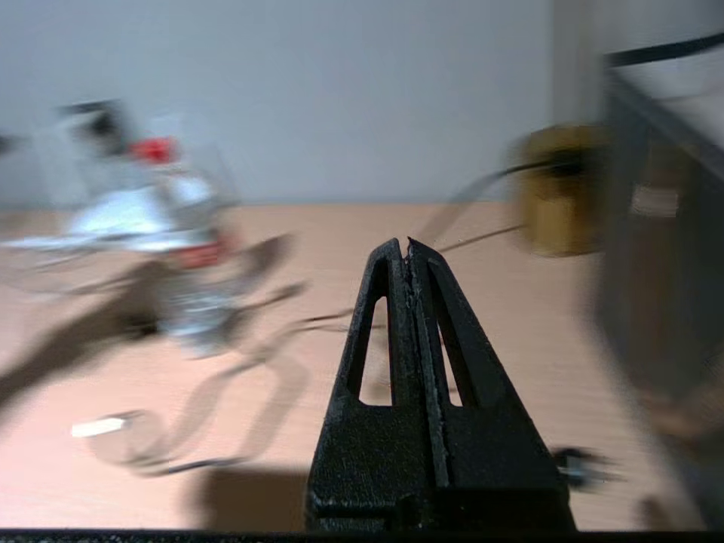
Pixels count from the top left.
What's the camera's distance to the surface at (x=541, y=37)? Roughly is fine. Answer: About 21 inches.
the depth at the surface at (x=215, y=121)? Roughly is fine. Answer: About 28 inches.
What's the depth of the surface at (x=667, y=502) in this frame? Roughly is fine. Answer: Roughly 13 inches.
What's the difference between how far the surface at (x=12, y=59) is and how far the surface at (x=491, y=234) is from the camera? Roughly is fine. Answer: The surface at (x=12, y=59) sits 5 inches further back.
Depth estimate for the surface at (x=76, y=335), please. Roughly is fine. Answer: Its depth is about 25 inches.
